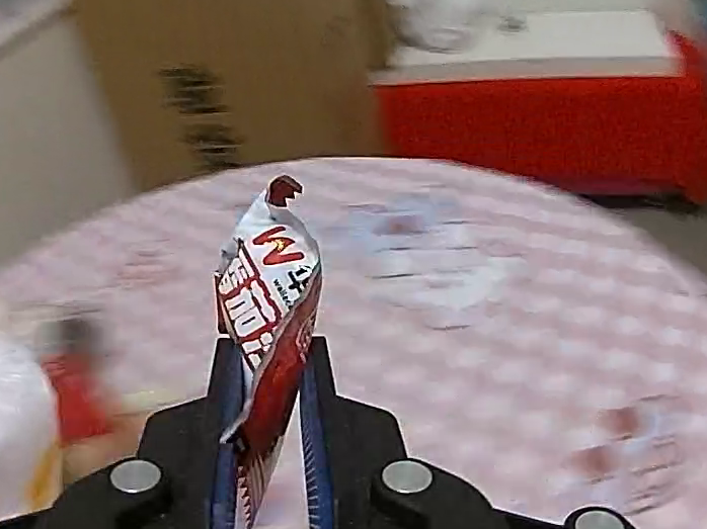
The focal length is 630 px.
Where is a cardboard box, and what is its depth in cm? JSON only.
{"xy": [219, 26], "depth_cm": 100.9}
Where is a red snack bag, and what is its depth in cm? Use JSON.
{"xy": [269, 277], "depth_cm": 11.9}
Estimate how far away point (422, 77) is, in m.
1.311
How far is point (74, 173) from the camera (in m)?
1.157
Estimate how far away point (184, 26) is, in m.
1.031
